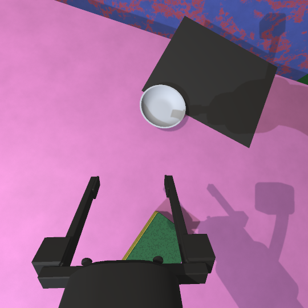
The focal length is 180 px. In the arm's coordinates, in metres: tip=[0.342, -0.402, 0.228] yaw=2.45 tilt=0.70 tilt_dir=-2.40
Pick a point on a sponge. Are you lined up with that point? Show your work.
Sponge: pixel (155, 241)
Spot straight below the gripper: (126, 185)
Error right in the picture ≈ 0.046 m
Error up in the picture ≈ -0.090 m
Picture right, in the arm's axes = (cos(yaw), sin(yaw)) = (cos(2.45), sin(2.45)) = (-0.770, 0.638)
Picture up, in the arm's axes = (-sin(yaw), cos(yaw)) = (-0.638, -0.770)
Move = error right × picture right + error up × picture up = 0.046 × (-0.770, 0.638) + (-0.090) × (-0.638, -0.770) = (0.022, 0.099) m
Goal = tip + move = (0.342, -0.402) + (0.022, 0.099) = (0.364, -0.303) m
Distance to move = √(0.022² + 0.099²) = 0.101 m
Lined up (within 0.02 m)? 0.101 ≥ 0.02, so no
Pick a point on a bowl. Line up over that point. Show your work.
Bowl: pixel (162, 106)
Spot straight below the gripper: (126, 185)
Error right in the picture ≈ 0.072 m
Error up in the picture ≈ 0.159 m
Picture right, in the arm's axes = (cos(yaw), sin(yaw)) = (cos(2.45), sin(2.45)) = (-0.770, 0.638)
Picture up, in the arm's axes = (-sin(yaw), cos(yaw)) = (-0.638, -0.770)
Move = error right × picture right + error up × picture up = 0.072 × (-0.770, 0.638) + 0.159 × (-0.638, -0.770) = (-0.157, -0.076) m
Goal = tip + move = (0.342, -0.402) + (-0.157, -0.076) = (0.185, -0.478) m
Distance to move = √((-0.157)² + (-0.076)²) = 0.174 m
Lined up already (within 0.02 m)? 0.174 ≥ 0.02, so no
